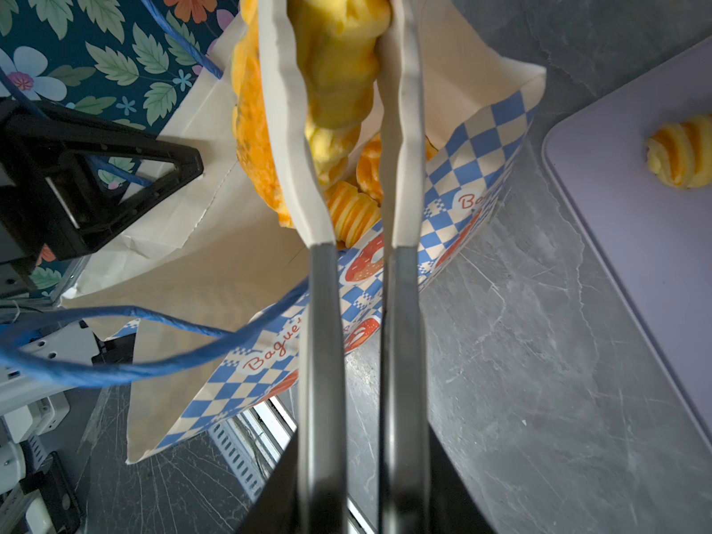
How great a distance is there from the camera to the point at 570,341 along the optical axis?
0.337 m

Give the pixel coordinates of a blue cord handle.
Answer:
[122, 366]

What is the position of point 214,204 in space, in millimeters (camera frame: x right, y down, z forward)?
(-105, -43, 224)

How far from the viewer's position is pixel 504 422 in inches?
13.98

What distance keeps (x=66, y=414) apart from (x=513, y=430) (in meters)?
0.792

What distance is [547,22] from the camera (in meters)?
0.359

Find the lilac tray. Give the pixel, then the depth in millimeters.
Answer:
[676, 277], 305 millimeters

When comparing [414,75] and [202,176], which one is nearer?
[414,75]

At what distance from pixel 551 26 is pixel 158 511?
0.882 meters

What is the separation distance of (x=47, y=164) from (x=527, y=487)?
1.601 feet

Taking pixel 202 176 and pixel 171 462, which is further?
pixel 171 462

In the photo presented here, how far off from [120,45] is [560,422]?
2.529 ft

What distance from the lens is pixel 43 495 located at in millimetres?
581

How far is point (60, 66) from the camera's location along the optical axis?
0.430m

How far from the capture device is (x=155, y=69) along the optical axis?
0.506 metres

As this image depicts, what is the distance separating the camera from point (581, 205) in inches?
13.23

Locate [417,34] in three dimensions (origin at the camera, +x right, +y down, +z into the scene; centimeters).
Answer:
(1.8, -6.4, 8.5)

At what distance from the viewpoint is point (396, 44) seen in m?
0.087

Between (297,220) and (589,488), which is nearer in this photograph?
(297,220)
